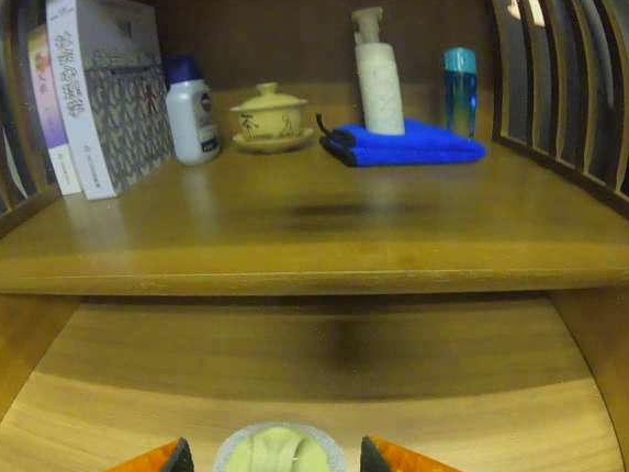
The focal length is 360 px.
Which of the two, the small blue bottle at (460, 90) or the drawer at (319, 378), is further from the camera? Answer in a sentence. The small blue bottle sits farther back.
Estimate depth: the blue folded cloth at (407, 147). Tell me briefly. 12.5 inches or so.
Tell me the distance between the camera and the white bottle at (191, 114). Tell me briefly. Estimated at 12.7 inches.
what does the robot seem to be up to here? it looks like the gripper is facing a wooden shelf with some items on it, maybe to pick up or place something, though the exact task isn't clear.
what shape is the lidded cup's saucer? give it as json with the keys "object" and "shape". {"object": "saucer", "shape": "round"}
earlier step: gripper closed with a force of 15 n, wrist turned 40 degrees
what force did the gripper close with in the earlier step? 15 n
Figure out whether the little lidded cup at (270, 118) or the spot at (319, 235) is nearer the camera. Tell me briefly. The spot at (319, 235), it seems.
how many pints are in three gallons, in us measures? there are 24 us pints in three us gallons.
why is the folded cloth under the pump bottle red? it isn't red, the folded cloth under the pump bottle is bright blue.
